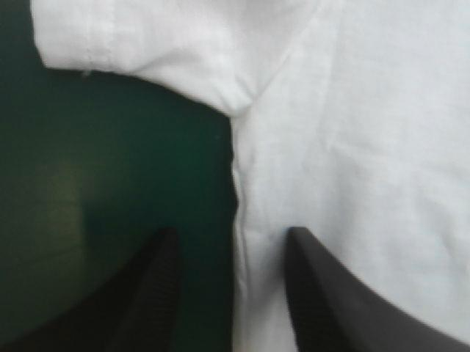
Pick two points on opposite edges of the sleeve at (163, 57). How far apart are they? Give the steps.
Physical size ≈ 7.2 cm
Edges: (41, 57), (284, 57)
Apparent size = 284 - 41 = 243 px
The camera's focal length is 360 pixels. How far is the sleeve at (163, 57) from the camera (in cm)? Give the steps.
Distance from the camera = focal length · physical size / apparent size = 360 · 7.2 / 243 = 10.7 cm
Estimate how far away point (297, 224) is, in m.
0.12
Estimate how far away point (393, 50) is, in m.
0.12
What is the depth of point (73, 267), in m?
0.12
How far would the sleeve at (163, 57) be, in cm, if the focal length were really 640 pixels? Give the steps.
Distance from the camera = focal length · physical size / apparent size = 640 · 7.2 / 243 = 19.0 cm
